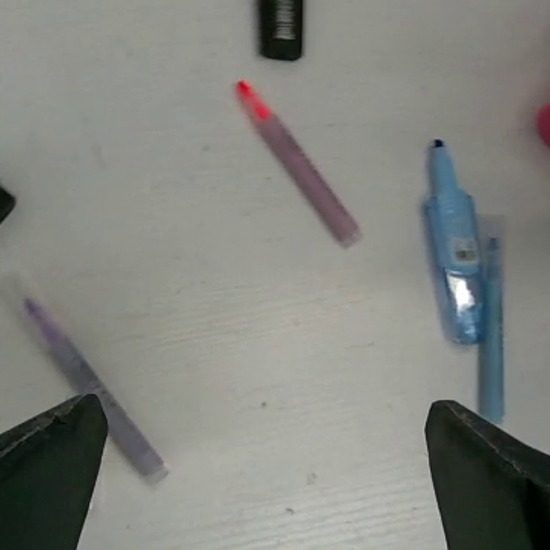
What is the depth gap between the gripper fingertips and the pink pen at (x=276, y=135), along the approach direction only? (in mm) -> 205
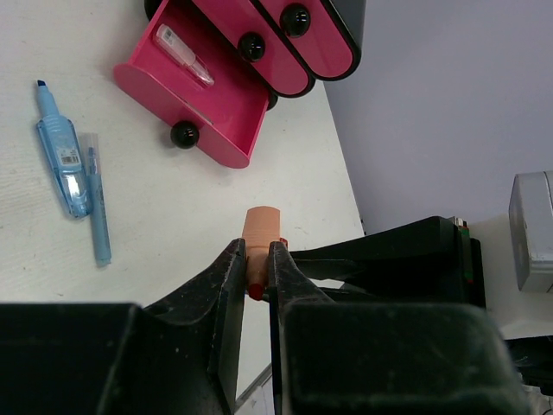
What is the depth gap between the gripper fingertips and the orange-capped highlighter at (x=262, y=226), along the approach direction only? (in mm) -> 24
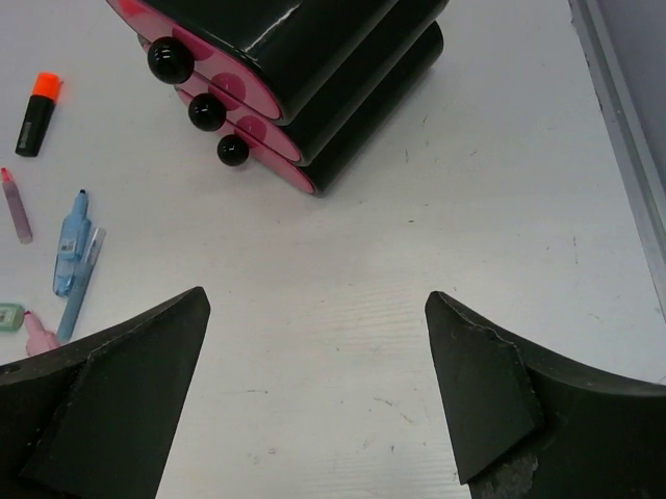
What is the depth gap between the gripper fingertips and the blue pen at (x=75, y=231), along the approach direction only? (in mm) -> 200
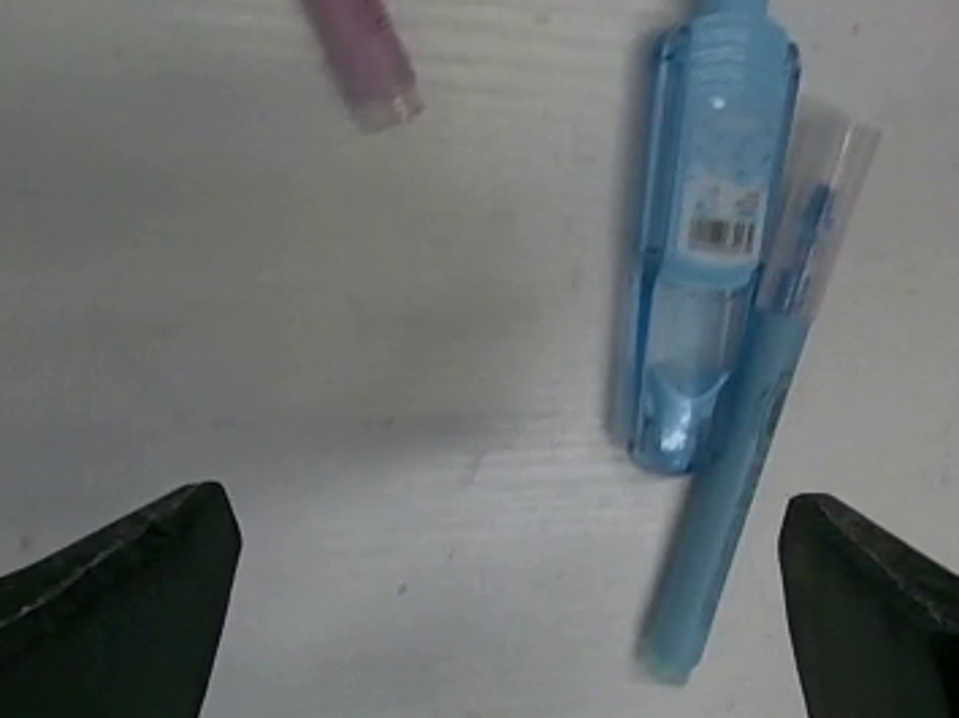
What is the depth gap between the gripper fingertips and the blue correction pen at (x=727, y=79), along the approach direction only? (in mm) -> 81
